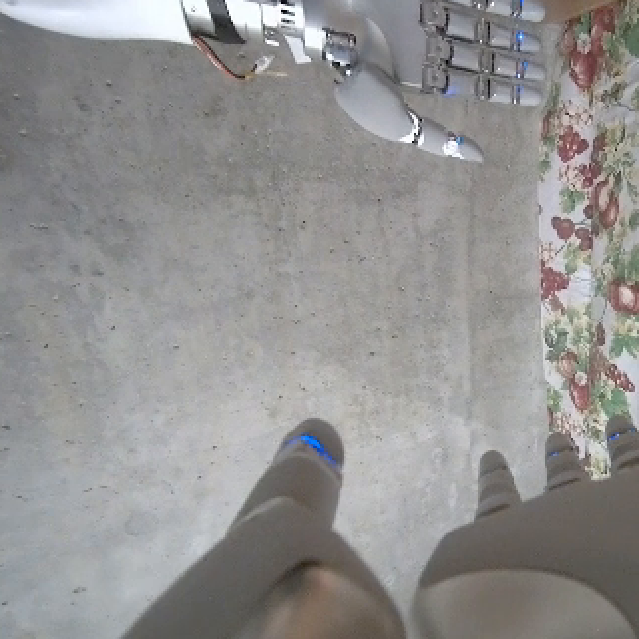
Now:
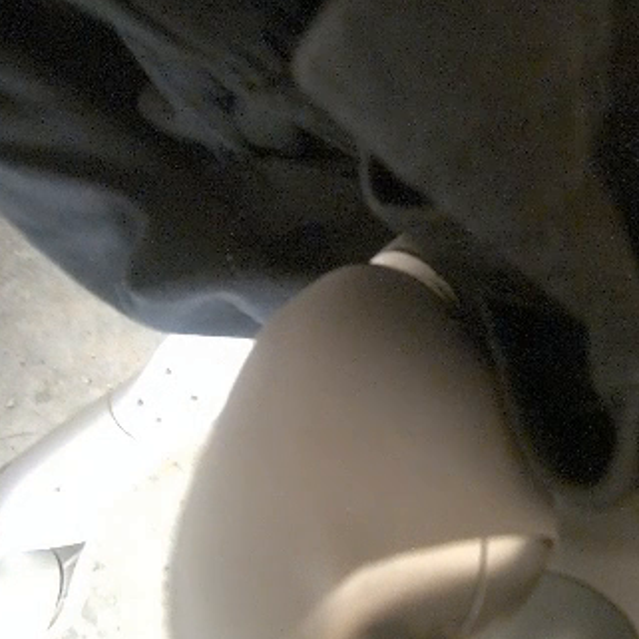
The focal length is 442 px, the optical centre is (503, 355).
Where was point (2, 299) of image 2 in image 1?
out of view
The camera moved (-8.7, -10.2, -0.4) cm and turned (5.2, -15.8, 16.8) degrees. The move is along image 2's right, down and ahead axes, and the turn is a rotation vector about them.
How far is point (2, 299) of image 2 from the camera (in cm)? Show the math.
Same point in image 1: out of view, so can't triangulate
Depth by eye: about 59.9 cm
